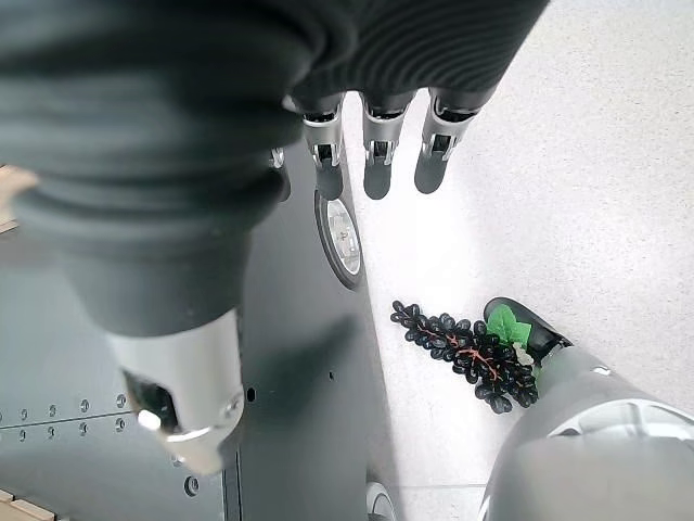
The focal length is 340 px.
The z-distance from the camera to the spot at (568, 167) is 59 cm.
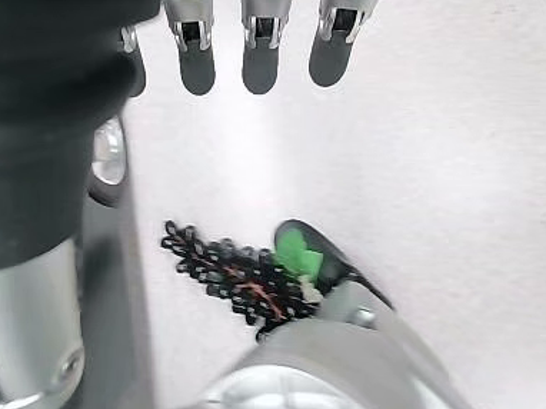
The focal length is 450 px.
The z-distance from the camera to the spot at (273, 172) is 66 cm.
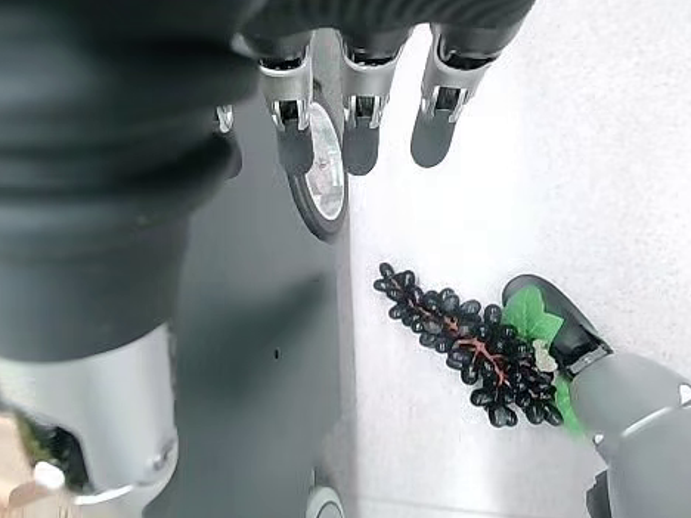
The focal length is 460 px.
The z-distance from the camera to the spot at (408, 213) is 66 cm.
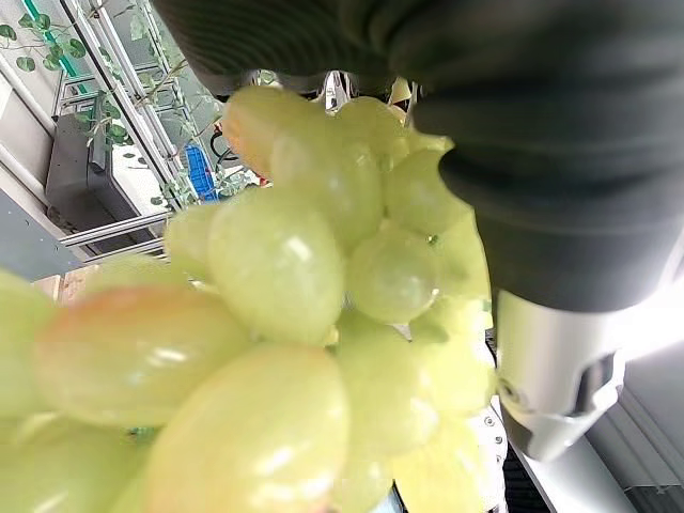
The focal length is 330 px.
The z-distance from the camera to the spot at (448, 212) is 8 cm.
